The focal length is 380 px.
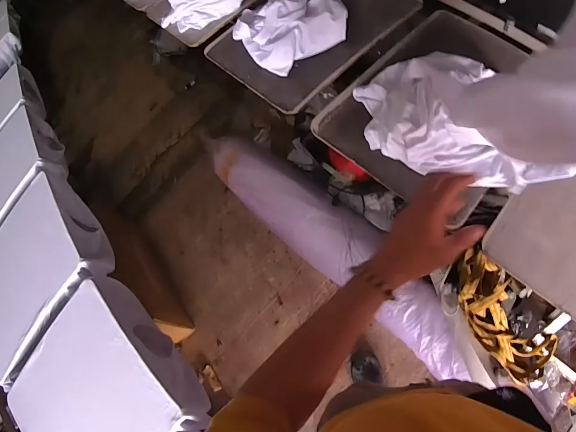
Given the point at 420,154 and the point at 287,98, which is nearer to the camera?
the point at 420,154

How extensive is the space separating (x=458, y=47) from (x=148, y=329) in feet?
3.49

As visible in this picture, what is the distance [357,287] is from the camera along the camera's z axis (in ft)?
1.31

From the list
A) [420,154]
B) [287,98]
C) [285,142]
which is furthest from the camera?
[285,142]

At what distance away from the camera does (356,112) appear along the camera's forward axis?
2.694 ft

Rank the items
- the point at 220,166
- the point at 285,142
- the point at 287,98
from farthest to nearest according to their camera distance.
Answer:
the point at 285,142 > the point at 220,166 > the point at 287,98

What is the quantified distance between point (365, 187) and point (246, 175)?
497mm

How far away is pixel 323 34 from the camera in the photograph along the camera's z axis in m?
0.88

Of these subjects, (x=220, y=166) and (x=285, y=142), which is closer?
(x=220, y=166)

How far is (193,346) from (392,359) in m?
0.84

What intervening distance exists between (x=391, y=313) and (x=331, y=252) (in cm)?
33.2

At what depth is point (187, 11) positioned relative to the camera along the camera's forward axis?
1075 mm

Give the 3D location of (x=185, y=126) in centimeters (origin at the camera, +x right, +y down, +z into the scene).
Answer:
(-58.2, -47.4, 199.4)

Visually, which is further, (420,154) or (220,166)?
(220,166)

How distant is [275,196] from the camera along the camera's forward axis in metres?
1.50

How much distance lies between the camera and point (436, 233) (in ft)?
1.29

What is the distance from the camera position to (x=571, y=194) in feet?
2.09

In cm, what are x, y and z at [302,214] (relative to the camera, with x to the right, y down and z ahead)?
(5.7, -0.6, 147.2)

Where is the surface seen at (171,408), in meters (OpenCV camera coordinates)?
(-0.264, 0.394, 0.686)

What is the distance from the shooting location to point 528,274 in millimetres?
617

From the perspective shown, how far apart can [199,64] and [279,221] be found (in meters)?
1.18

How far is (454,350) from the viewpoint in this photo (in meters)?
1.11

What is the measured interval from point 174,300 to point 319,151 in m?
0.93
